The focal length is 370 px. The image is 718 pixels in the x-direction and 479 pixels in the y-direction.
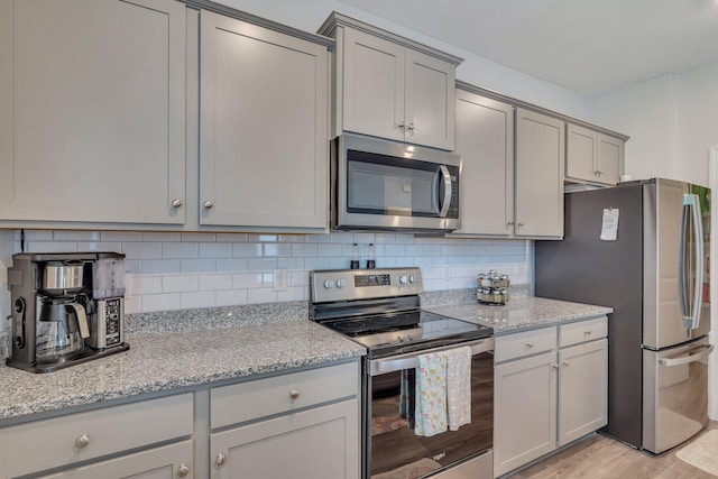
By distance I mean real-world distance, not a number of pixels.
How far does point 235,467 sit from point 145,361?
19.1 inches

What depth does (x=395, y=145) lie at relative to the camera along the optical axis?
6.20 feet

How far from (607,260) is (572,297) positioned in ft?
1.24

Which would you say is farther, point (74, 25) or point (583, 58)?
point (583, 58)

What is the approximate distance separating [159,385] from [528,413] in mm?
1934

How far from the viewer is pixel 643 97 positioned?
10.4ft

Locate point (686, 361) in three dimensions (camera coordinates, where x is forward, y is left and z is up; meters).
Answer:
(2.40, -2.12, -0.79)

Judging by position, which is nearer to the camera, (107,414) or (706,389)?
(107,414)

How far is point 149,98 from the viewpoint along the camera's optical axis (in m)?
1.39

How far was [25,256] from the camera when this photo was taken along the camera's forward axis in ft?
4.11

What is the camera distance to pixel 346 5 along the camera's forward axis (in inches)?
87.9

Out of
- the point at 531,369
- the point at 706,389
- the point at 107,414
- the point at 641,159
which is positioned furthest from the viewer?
the point at 641,159

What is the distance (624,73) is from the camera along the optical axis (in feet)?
9.94

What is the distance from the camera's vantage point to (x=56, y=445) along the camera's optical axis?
104cm

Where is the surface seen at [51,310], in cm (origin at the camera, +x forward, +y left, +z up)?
(128, 107, -25)

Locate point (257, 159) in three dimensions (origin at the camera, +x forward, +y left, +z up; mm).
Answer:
(1596, 438, 344)

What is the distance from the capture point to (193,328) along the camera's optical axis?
1.76m

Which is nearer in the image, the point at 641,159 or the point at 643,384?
the point at 643,384

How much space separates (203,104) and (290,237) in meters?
0.79

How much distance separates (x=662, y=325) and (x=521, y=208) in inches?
43.5

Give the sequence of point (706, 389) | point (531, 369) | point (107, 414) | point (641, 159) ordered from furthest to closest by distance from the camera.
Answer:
point (641, 159)
point (706, 389)
point (531, 369)
point (107, 414)

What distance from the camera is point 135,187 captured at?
1369 millimetres

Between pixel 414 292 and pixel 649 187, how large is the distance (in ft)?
5.27
